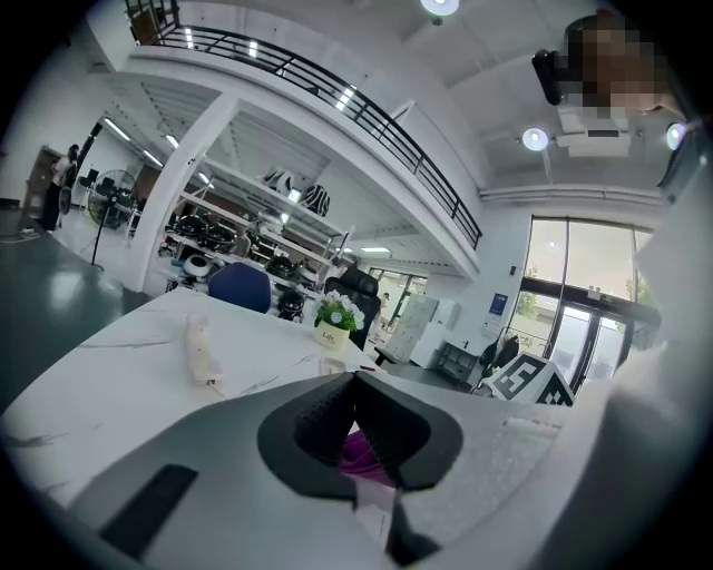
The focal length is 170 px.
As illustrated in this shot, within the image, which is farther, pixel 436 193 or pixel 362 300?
pixel 436 193

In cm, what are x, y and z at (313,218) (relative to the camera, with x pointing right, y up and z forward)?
(-47.7, 80.7, 188.4)

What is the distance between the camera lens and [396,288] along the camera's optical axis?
207.87 inches

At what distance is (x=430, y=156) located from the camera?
8.719 ft

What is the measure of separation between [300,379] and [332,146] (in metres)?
2.234

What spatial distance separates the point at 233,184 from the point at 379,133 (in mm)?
2227

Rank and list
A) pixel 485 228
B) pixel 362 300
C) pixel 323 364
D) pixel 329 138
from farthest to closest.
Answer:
pixel 485 228, pixel 329 138, pixel 362 300, pixel 323 364

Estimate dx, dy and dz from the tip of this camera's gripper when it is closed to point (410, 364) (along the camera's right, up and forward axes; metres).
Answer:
(1.255, -1.691, 3.356)

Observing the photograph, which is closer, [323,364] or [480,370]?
[323,364]

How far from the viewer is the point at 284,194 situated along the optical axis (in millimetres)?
1696

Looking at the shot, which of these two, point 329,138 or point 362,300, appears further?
point 329,138

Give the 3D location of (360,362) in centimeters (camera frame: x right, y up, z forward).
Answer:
(2.2, -25.7, 54.1)

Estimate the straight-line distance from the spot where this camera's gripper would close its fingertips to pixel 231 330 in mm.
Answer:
431

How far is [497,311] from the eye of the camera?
9.172 ft

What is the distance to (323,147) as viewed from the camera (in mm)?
1640

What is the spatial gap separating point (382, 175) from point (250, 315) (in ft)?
7.375

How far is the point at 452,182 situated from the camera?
3006 mm

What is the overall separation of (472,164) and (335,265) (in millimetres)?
4288

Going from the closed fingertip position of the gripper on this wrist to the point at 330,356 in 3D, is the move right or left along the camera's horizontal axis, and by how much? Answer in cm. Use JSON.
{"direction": "left", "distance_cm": 8.1}

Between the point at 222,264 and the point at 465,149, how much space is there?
538.1 centimetres

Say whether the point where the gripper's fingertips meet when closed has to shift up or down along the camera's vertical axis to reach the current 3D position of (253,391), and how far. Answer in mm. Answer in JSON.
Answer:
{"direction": "down", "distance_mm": 122}

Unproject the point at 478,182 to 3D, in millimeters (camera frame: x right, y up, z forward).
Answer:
(3159, 2668, 3293)

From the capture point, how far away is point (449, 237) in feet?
9.118

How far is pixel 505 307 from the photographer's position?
8.837 feet

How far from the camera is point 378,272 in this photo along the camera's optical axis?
18.389 feet

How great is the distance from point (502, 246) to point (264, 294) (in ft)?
14.934

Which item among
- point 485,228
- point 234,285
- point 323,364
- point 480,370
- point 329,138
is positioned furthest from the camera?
point 485,228
